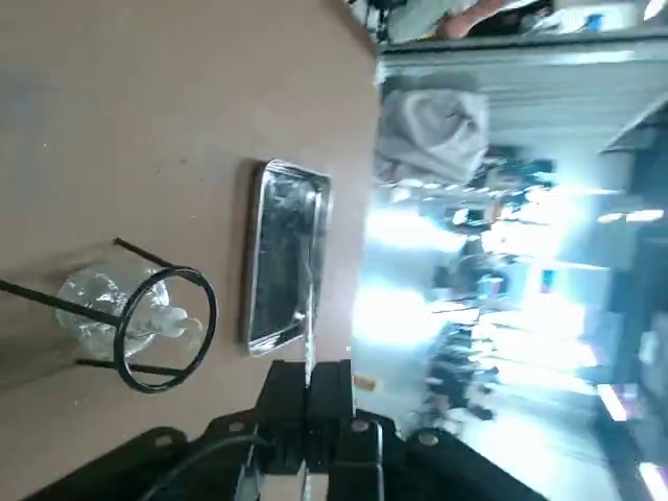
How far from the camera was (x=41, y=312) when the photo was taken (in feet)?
0.982

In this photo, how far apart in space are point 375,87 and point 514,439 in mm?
6001

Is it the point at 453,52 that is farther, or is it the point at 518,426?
the point at 518,426

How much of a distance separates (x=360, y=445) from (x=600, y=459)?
648.7 centimetres

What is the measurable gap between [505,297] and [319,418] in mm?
6153

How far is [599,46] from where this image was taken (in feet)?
2.315

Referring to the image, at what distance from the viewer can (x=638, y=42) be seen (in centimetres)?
68.5

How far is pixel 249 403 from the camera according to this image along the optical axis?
577 millimetres

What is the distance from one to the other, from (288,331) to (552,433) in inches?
242.91

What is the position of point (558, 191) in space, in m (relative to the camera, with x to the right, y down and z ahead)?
(2.962, -0.846, 5.359)

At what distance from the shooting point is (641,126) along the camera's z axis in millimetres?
4977

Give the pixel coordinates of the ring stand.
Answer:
(168,329)

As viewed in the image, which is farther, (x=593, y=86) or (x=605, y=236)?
(x=605, y=236)

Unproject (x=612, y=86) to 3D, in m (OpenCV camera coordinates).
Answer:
(2.824, -1.735, 4.109)

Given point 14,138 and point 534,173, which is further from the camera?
point 534,173

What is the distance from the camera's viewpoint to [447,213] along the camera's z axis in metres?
5.567

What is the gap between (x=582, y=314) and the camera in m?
5.458

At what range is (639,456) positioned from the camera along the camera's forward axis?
15.734 ft
